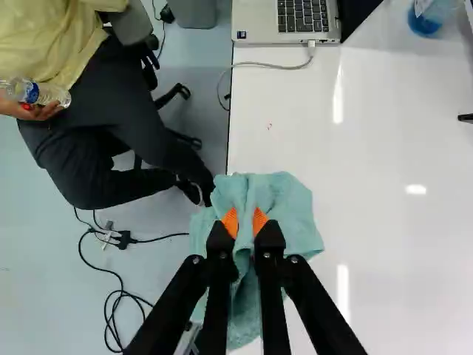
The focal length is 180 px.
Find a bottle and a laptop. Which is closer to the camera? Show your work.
Bottle: pixel (427, 15), depth ≈ 32.6 cm
Laptop: pixel (260, 21), depth ≈ 36.0 cm
Depths: 32.6 < 36.0
Answer: bottle
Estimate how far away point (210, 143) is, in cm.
115.5
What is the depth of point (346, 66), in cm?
35.2
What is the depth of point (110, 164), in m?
0.65
